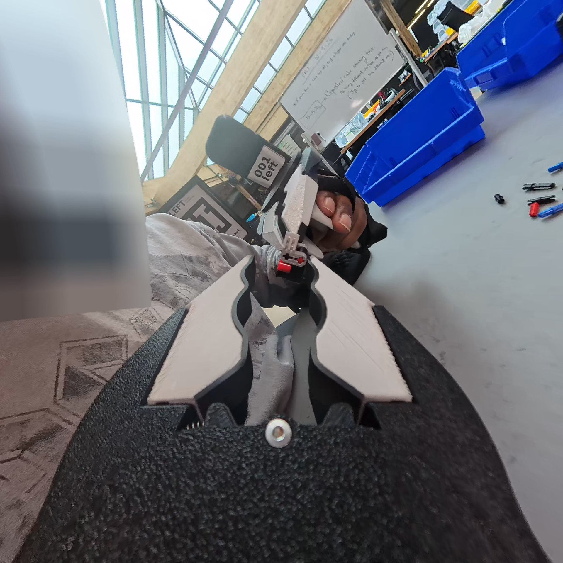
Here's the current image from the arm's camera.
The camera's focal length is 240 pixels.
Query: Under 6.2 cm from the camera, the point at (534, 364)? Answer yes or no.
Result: no
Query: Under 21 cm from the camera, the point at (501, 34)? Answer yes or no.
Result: no
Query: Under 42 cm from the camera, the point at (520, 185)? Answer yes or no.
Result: yes
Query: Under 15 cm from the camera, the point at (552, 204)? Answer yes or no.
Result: no
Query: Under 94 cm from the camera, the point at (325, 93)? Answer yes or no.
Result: no
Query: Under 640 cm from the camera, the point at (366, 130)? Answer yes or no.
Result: yes
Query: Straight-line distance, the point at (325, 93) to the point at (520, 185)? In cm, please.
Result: 240.2 cm
